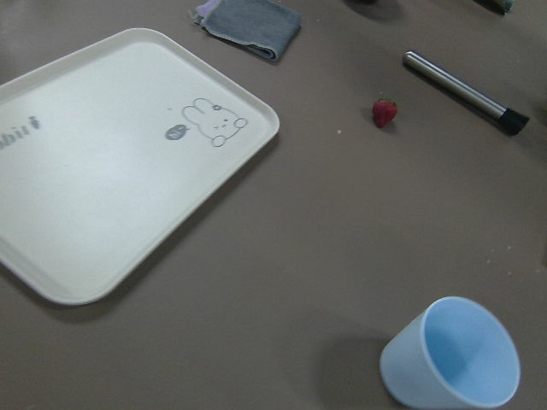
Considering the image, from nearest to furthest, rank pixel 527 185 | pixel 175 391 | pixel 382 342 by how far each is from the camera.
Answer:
pixel 175 391, pixel 382 342, pixel 527 185

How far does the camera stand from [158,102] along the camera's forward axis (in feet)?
1.429

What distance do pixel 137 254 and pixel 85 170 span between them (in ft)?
0.325

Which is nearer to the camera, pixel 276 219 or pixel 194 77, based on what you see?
pixel 276 219

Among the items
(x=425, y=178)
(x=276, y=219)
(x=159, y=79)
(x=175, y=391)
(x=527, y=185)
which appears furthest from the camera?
(x=527, y=185)

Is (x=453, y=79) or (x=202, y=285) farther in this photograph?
(x=453, y=79)

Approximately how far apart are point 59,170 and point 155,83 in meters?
0.154

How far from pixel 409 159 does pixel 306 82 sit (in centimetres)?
16.9

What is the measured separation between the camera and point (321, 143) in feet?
1.553

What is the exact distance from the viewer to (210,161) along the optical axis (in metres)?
0.411

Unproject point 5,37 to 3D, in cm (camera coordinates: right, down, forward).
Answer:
(-29.1, -18.4, 42.7)

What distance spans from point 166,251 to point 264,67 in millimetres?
298

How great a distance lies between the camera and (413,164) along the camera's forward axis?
0.496 m

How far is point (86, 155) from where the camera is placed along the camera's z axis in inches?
14.72

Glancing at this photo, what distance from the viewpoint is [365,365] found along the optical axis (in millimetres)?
335

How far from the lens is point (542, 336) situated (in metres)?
0.402

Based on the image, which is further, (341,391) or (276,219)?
(276,219)

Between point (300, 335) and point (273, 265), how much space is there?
0.066 m

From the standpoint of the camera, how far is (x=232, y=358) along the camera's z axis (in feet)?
1.017

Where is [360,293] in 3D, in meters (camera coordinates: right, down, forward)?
(0.081, 0.081, 0.373)

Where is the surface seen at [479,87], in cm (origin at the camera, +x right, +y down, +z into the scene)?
(33.5, -19.6, 64.9)

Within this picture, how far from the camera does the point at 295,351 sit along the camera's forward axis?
1.069 ft

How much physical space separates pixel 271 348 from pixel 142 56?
0.361 m
